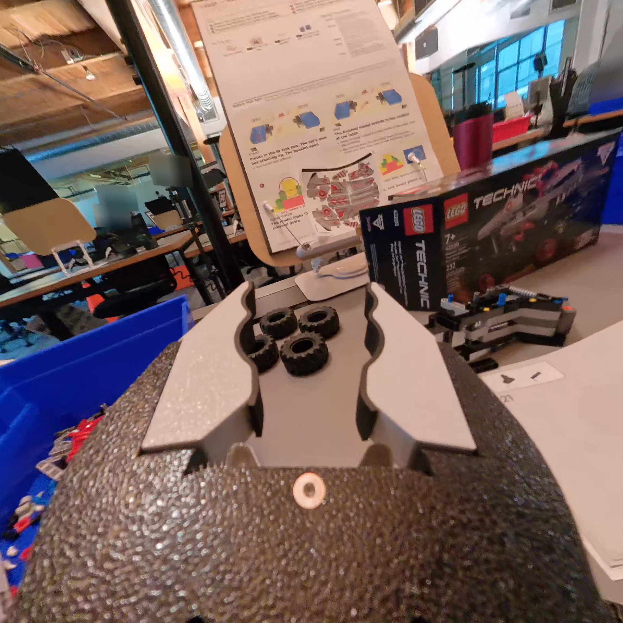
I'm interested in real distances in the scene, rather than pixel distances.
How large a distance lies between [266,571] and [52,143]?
24.254 ft

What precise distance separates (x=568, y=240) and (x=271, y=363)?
1.388 feet

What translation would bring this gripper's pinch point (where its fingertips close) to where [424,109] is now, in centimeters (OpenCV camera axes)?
(17.4, -29.6, 24.9)

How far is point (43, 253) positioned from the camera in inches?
57.10

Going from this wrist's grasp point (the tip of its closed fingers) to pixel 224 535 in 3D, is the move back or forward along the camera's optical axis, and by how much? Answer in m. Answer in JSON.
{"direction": "back", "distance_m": 0.108}

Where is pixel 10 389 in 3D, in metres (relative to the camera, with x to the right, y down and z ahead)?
(-0.328, 0.085, 0.284)

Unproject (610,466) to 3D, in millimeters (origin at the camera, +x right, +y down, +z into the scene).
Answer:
(171, 89, 149)

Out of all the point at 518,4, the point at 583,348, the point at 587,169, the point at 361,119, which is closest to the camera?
the point at 583,348

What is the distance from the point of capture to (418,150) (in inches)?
15.69

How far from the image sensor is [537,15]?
185.75 inches

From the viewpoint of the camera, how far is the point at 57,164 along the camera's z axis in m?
4.922

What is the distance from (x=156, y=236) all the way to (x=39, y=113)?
152.17 inches

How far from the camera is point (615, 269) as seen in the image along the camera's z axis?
0.306 m

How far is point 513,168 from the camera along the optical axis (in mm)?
280

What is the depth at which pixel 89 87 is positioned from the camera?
4403 mm

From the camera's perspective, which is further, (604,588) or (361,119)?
(361,119)

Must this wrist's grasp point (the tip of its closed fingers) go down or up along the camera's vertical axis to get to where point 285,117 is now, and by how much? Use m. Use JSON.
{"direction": "up", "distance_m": 0.276}

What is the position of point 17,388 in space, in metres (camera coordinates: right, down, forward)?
(-0.327, 0.086, 0.290)

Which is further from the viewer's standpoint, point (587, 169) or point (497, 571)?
point (587, 169)

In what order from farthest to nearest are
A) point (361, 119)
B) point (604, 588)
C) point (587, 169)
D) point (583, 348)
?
point (361, 119), point (587, 169), point (583, 348), point (604, 588)

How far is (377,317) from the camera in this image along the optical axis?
0.105 metres

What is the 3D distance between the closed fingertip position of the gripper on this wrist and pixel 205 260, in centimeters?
148.0

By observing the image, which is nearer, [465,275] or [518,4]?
[465,275]

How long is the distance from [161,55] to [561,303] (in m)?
5.630

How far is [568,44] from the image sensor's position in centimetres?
451.5

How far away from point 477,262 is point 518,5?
7973 mm

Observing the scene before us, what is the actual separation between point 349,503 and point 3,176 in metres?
1.987
